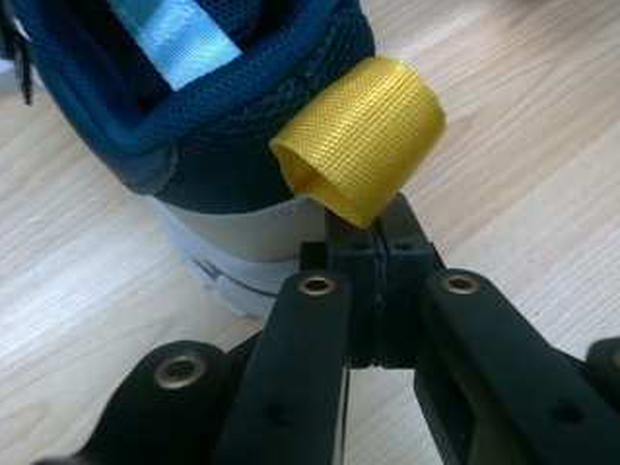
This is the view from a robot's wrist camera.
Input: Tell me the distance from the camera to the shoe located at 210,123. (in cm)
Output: ~7.9 centimetres
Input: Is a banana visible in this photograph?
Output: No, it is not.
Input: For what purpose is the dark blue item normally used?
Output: Being worn on the foot.
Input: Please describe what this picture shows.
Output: A black gripper is positioned at a yellow fabric loop on a dark blue shoe with a pale sole, which rests on a light wood-grain surface.
